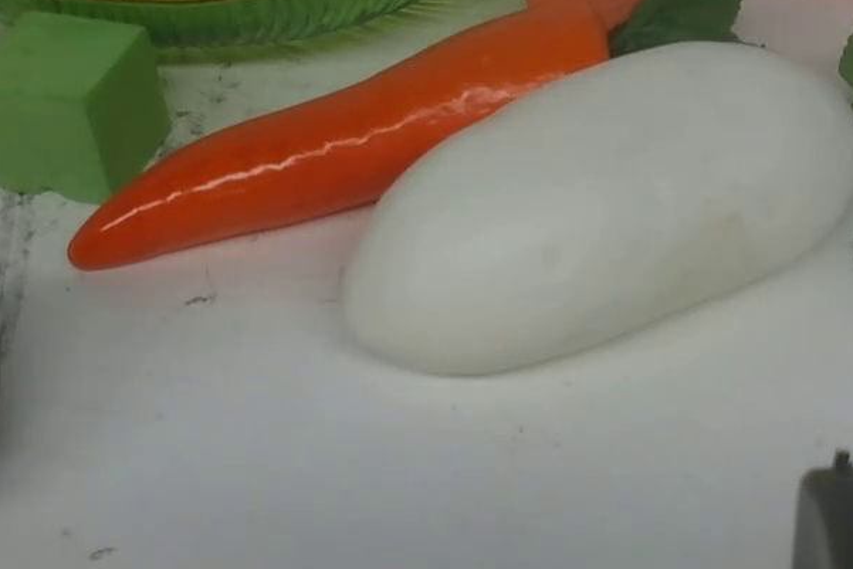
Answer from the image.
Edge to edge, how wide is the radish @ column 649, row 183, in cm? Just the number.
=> 6.0
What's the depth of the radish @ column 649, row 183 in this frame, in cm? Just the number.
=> 27.8
